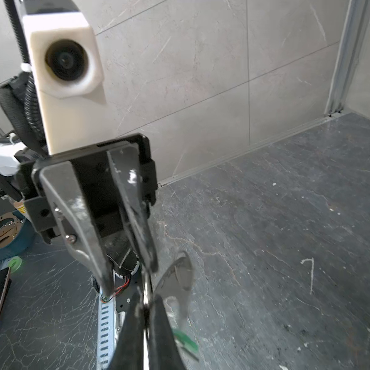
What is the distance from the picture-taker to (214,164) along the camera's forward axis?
0.720 metres

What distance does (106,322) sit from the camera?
436 millimetres

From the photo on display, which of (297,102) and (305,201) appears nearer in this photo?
(305,201)

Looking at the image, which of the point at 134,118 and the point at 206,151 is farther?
the point at 206,151

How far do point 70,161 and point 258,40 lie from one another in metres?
0.658

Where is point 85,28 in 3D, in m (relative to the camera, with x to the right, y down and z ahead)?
(-0.048, -0.071, 0.093)

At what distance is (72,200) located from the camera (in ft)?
0.351

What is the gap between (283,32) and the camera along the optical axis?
0.620m

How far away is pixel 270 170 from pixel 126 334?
63.7 centimetres

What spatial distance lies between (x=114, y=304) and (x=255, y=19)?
2.465ft

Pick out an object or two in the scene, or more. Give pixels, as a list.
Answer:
- green key [185,341]
- keyring [146,288]

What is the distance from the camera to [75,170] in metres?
0.130

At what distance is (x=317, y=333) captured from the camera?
1.250 ft

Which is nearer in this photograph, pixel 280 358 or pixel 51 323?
pixel 280 358

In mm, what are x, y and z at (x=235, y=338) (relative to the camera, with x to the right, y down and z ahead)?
(85, 255, 390)

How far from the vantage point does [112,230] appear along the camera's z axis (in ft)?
0.532

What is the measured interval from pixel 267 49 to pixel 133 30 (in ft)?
1.234

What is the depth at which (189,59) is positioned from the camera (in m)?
0.579
